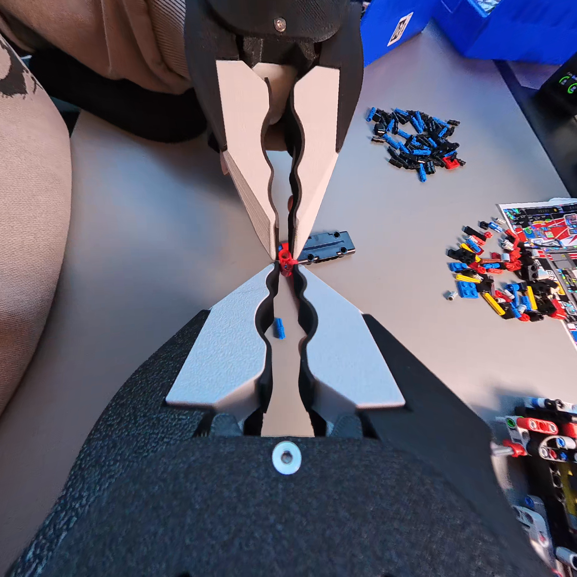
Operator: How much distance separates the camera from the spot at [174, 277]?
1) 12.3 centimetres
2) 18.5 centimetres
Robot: 2) 18.5 centimetres
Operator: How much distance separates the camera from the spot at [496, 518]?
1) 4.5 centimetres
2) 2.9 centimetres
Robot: 1) 4.5 centimetres
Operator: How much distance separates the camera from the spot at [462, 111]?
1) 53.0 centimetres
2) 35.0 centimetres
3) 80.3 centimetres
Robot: 2) 35.0 centimetres
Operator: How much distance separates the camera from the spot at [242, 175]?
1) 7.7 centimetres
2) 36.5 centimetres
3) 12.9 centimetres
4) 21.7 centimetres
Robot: 3) 12.9 centimetres
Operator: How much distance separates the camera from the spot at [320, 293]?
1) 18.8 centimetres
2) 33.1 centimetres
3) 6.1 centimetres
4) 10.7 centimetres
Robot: 4) 10.7 centimetres
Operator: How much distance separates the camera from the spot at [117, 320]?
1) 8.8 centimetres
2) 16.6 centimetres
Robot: 2) 16.6 centimetres
